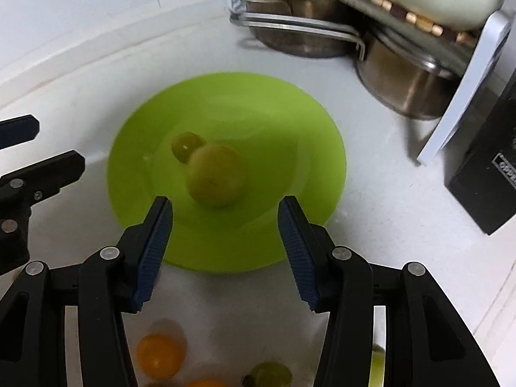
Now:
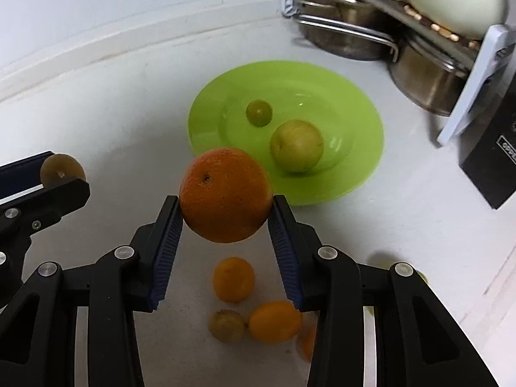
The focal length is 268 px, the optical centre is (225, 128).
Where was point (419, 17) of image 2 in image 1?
[389, 6]
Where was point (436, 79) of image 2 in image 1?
[414, 80]
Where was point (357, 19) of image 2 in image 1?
[313, 11]
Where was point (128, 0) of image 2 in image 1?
[56, 19]
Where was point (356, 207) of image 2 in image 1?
hidden
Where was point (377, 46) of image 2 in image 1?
[340, 43]
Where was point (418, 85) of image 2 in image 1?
[391, 86]
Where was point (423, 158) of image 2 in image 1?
[400, 182]
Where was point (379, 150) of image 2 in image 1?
[341, 185]
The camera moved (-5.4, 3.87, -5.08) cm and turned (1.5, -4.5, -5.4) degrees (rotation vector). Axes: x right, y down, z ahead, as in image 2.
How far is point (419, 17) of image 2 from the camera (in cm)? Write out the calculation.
In image 1: (389, 6)
Lens distortion: too large to triangulate
Depth ≈ 22.8 cm
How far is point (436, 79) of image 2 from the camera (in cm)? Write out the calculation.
In image 1: (414, 80)
Lens distortion: too large to triangulate
Depth ≈ 26.7 cm
